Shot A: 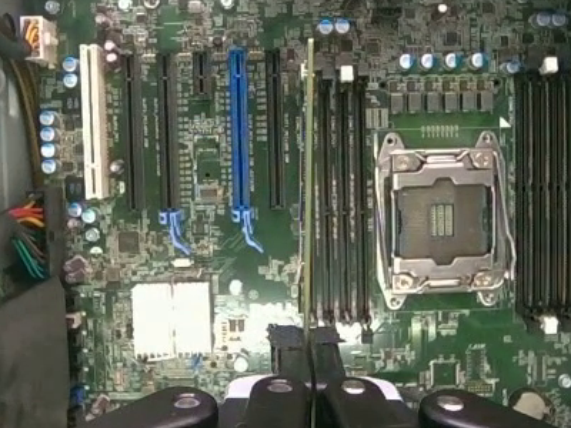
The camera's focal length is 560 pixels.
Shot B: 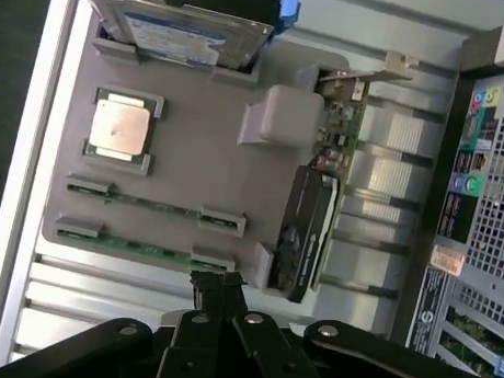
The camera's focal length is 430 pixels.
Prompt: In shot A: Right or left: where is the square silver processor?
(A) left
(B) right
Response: B

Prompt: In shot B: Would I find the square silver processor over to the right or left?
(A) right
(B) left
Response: B

